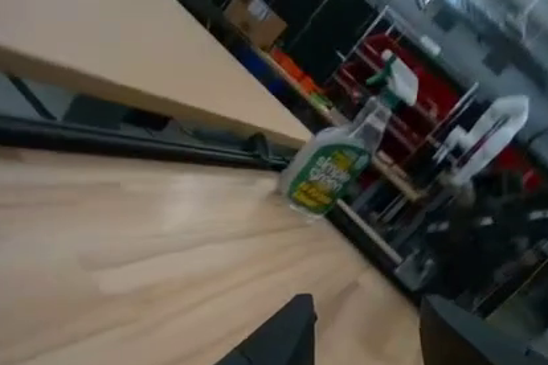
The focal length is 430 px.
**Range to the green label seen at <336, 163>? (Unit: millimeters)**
The camera is 687 mm from the green label seen at <336, 163>.

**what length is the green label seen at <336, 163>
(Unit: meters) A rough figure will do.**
Best guess, 0.13 m.

